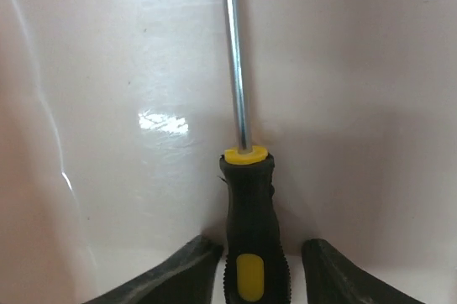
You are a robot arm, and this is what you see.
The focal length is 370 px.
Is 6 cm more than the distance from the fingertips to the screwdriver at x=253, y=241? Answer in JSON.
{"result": true}

